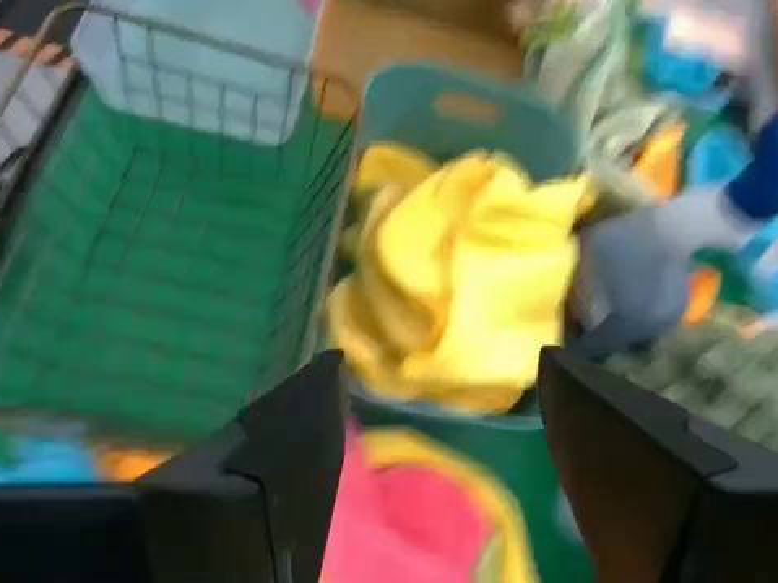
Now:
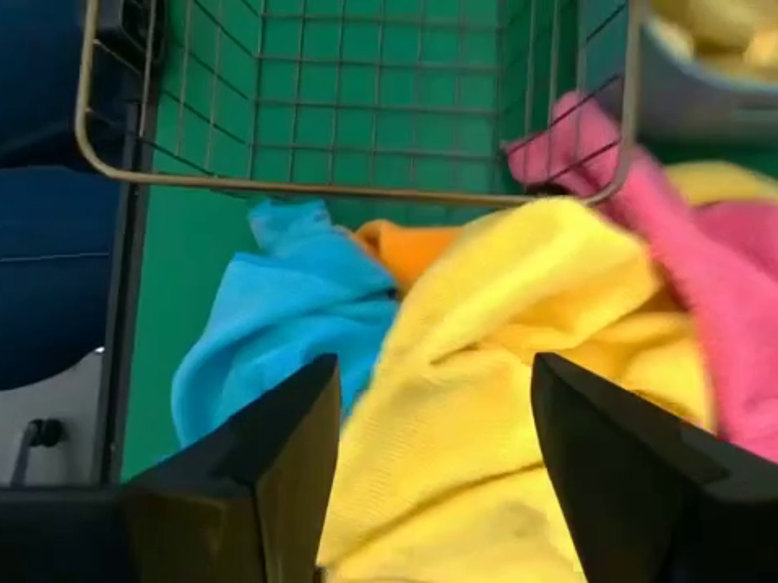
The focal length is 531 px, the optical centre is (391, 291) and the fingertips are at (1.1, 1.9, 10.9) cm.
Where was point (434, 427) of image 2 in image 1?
out of view
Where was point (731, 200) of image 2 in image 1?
[405, 464]
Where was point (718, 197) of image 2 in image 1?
[396, 461]
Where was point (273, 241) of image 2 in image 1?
[22, 457]
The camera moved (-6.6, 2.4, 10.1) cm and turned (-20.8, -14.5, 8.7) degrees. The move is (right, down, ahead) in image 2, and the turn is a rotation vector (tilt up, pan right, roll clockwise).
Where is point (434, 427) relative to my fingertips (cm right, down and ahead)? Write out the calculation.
Same point in image 1: out of view, so can't triangulate
Depth by eye ≈ 18.4 cm
Right of the camera = (x - centre x) · depth / focal length = (434 - 391) · 18.4 / 531 = 1.5 cm
Down from the camera = (y - centre y) · depth / focal length = (427 - 291) · 18.4 / 531 = 4.7 cm
From the fingertips = (right, down, depth) - fingertips = (1.5, 4.7, 18.4) - (1.1, 1.9, 10.9) = (0.4, 2.8, 7.5) cm
If I closed now, would that point be between the fingertips? no
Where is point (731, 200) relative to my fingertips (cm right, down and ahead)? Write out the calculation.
Same point in image 1: (405, 464)
Lens distortion: small
With the camera's turn undone = (405, 464) rotated by (20.8, 14.5, -8.7) degrees = (552, 254)
Parallax in x = 552 - 731 = -179 px
Pixels from centre = 552 - 391 = 161 px
Depth = (focal length · move right - pixels from centre · move ahead) / parallax = (531 · (-6.6) - 161 · 10.1) / (-179) = (-3504.6 - 1626.1) / (-179) = -5130.7 / (-179) = 28.7 cm
Right of the camera ≈ 18.6 cm
Down from the camera ≈ -5.0 cm
From the fingertips = (right, down, depth) - fingertips = (18.6, -5.0, 28.7) - (1.1, 1.9, 10.9) = (17.5, -6.9, 17.8) cm
If I closed now, would that point be between the fingertips? no
